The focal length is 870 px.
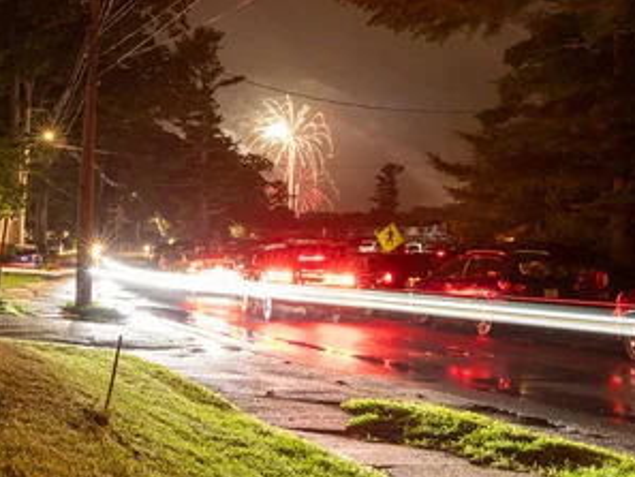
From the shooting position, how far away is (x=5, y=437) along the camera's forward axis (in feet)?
13.7

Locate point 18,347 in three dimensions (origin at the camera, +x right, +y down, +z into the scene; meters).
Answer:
(-2.75, 1.00, 7.89)

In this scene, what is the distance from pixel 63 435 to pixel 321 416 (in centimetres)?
501

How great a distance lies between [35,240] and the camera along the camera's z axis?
7780cm

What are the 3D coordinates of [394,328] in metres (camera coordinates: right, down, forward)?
(1.82, 2.14, 21.20)

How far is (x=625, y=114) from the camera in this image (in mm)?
24255

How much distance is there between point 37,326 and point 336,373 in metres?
6.02

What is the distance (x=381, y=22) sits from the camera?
82.7 feet

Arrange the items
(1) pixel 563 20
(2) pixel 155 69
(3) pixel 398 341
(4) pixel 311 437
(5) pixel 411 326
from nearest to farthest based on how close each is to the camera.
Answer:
(4) pixel 311 437 < (3) pixel 398 341 < (5) pixel 411 326 < (1) pixel 563 20 < (2) pixel 155 69

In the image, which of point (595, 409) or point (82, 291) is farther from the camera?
point (82, 291)

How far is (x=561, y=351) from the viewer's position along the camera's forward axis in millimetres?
17677

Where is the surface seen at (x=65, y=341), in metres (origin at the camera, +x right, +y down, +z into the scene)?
(-4.06, 1.65, 13.86)

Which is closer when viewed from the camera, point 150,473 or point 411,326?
point 150,473

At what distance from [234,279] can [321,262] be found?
12.5 metres

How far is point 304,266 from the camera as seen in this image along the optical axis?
27.7 meters

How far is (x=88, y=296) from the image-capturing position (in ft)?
66.9

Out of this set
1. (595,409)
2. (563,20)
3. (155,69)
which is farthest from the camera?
(155,69)

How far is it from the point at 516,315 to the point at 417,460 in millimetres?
12256

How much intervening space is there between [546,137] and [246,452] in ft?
71.3

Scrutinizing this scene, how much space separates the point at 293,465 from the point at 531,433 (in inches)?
129

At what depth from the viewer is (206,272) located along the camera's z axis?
47543mm

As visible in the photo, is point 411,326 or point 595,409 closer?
point 595,409

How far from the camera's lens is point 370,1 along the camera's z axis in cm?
2472
